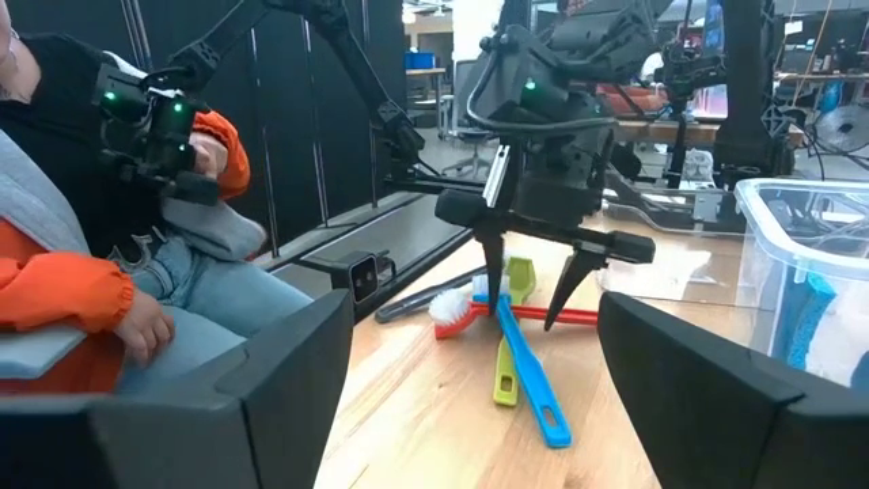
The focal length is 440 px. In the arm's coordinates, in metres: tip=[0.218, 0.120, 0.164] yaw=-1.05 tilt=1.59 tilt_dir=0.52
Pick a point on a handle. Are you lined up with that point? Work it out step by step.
Handle: at (530, 368)
Going straight down, the gripper lands: below the picture
Gap right in the picture ≈ 0.064 m
Gap up in the picture ≈ 0.203 m
Picture right, in the arm's axes = (cos(yaw), sin(yaw)) = (cos(-1.05), sin(-1.05)) = (0.498, -0.867)
Picture up, in the arm's axes = (-sin(yaw), cos(yaw)) = (0.867, 0.498)
Move = gap right · picture right + gap up · picture up = 0.064 · (0.498, -0.867) + 0.203 · (0.867, 0.498) = (0.208, 0.046) m
Goal = tip + move = (0.218, 0.120) + (0.208, 0.046) = (0.426, 0.166) m
Distance to move = √(0.208² + 0.046²) = 0.213 m
Lined up (within 0.02 m)? 0.213 ≥ 0.02, so no
